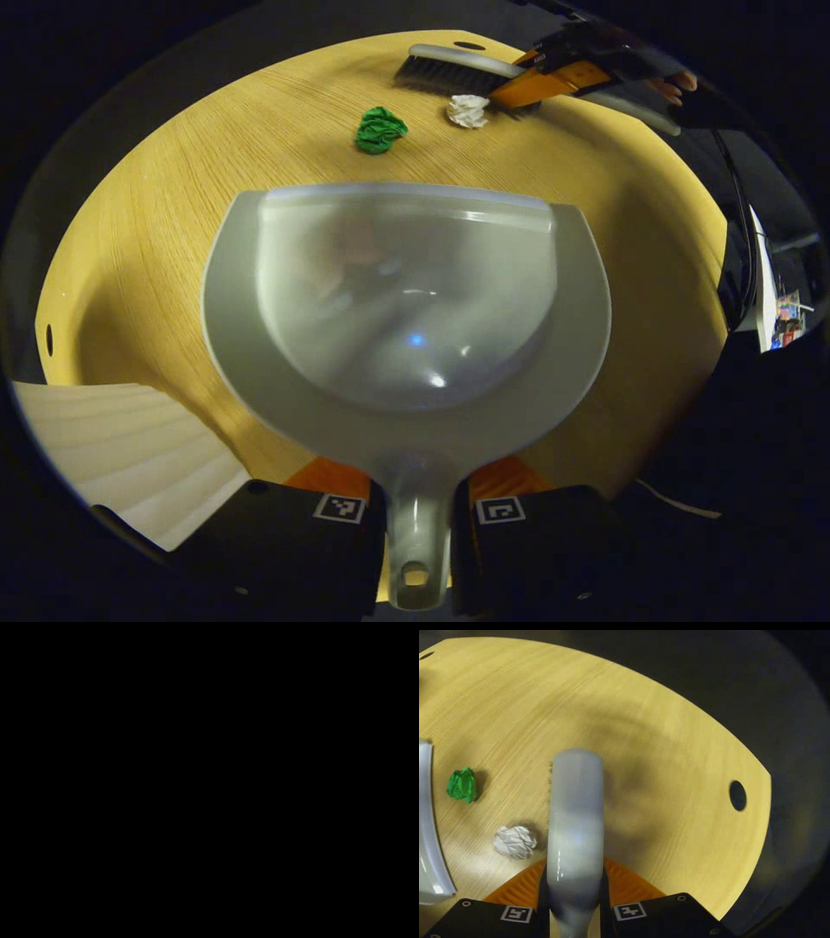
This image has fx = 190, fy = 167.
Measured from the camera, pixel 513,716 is 6.3 inches away.
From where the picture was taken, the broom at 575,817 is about 4.1 inches away.
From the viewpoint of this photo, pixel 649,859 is 6.7 inches away.
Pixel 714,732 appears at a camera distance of 11.0 inches.
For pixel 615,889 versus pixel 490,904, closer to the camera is pixel 490,904.
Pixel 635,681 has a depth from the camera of 10.0 inches.
